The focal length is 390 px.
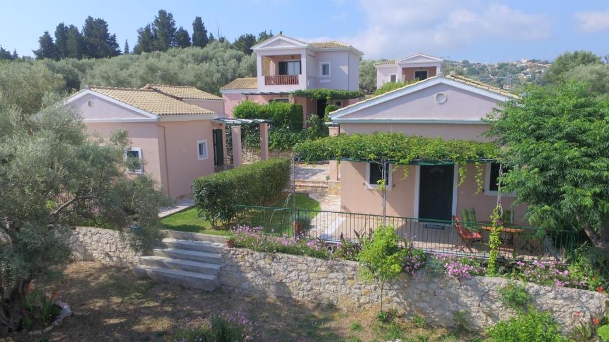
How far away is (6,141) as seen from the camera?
8.64m

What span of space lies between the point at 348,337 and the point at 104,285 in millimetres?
7806

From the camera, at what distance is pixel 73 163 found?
8644 millimetres

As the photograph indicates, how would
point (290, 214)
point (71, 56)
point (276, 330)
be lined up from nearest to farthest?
1. point (276, 330)
2. point (290, 214)
3. point (71, 56)

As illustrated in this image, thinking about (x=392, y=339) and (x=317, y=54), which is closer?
(x=392, y=339)

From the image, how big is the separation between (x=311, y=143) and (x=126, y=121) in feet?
30.4

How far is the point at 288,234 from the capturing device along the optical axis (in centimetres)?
1191

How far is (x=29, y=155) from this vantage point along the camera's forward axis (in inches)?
308

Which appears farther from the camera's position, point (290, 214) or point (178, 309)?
point (290, 214)

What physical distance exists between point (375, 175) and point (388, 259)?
15.4 ft

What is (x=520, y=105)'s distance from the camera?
10.8m

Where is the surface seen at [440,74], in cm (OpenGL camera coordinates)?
(447, 318, -1257)

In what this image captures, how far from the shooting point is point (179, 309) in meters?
10.7

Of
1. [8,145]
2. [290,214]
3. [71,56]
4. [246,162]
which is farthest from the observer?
[71,56]

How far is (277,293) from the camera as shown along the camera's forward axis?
11453 mm

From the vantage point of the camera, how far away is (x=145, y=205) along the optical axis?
10.0 meters

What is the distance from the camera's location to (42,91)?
65.2 feet

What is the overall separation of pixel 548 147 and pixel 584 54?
51.5 meters

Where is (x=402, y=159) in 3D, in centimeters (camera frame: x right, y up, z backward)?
(279, 33, -1086)

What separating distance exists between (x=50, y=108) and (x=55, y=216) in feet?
9.45

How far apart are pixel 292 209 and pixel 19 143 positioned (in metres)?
6.95

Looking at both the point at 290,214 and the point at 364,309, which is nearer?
the point at 364,309

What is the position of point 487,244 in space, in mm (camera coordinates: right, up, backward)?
(5219, -2090, -10860)
